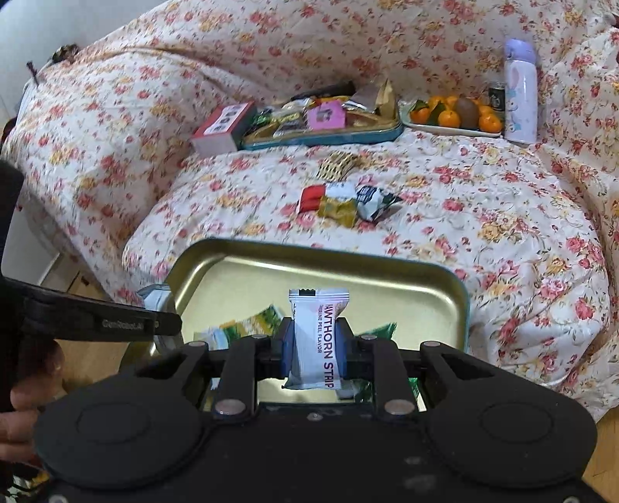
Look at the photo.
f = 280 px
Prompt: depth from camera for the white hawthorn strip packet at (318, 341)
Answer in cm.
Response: 12.1 centimetres.

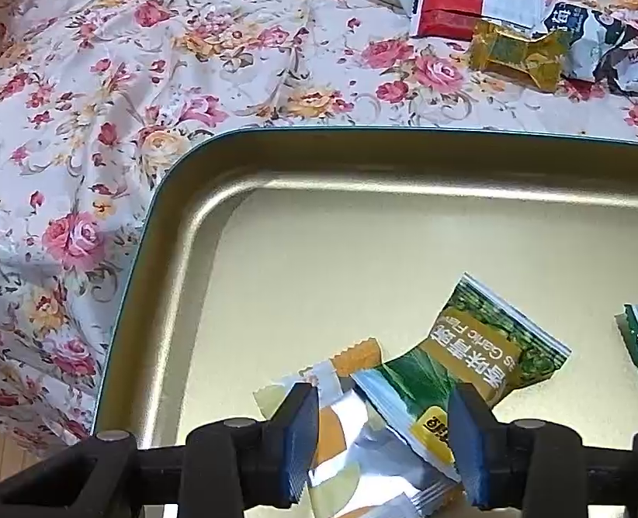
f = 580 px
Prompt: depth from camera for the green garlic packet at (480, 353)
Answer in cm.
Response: 19.2 centimetres.

